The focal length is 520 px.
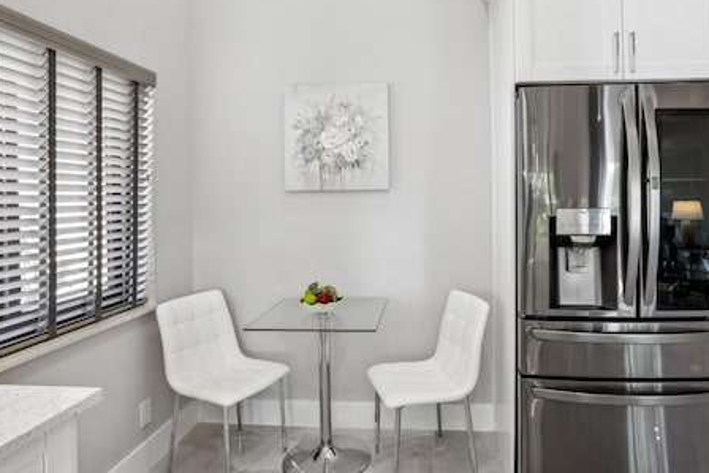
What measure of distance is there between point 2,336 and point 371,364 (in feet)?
6.01

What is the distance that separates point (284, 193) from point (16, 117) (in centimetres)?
143

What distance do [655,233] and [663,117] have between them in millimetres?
472

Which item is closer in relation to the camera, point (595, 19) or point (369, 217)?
point (595, 19)

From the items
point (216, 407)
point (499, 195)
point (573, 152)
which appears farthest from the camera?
point (216, 407)

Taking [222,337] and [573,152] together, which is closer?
[573,152]

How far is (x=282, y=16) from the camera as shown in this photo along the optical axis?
3069 mm

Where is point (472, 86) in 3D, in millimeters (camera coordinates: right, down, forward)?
(687, -875, 2934)

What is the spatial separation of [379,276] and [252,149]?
1.07 m

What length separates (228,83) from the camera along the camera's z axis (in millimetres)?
3152

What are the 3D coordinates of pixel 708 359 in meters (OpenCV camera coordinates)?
(1.46, 0.51, 2.07)

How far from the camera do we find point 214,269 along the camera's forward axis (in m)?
3.25

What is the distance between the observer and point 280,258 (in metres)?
3.19

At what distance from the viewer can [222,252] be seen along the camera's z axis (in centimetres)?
324

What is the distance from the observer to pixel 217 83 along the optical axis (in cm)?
316

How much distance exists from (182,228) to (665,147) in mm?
2543

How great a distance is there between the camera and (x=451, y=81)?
9.68 ft

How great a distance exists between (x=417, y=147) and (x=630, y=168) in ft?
4.18

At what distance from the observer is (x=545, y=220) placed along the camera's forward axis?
2.10 metres

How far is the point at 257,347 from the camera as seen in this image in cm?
326

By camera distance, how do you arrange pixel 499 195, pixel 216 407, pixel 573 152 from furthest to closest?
pixel 216 407 → pixel 499 195 → pixel 573 152

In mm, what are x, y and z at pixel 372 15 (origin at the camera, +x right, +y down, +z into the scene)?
(110, -1304, 2990)

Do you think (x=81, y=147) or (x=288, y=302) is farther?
(x=288, y=302)
